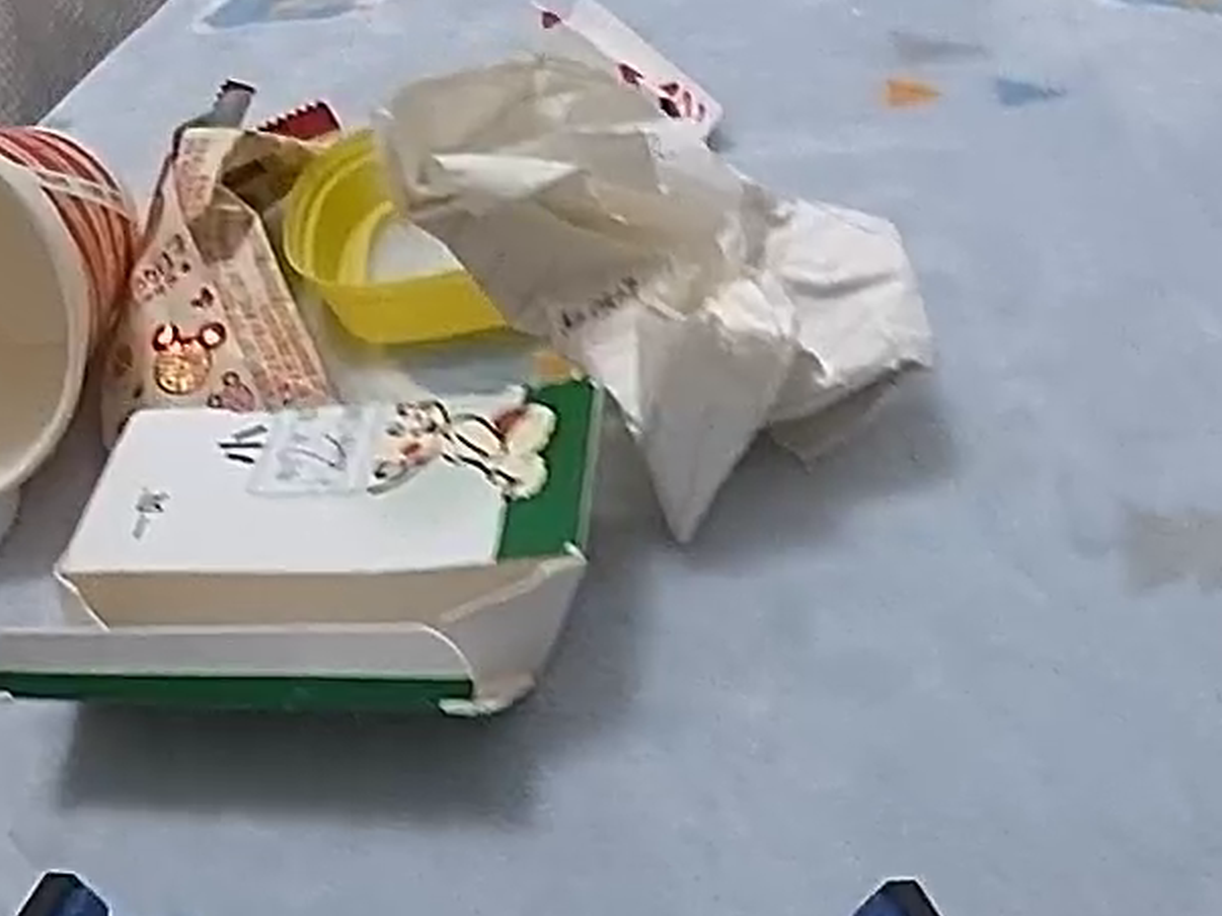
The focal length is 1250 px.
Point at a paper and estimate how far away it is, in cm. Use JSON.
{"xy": [734, 311], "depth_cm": 17.7}
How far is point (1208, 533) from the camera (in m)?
0.17
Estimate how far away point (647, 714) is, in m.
0.17
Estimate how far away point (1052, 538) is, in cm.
17.7
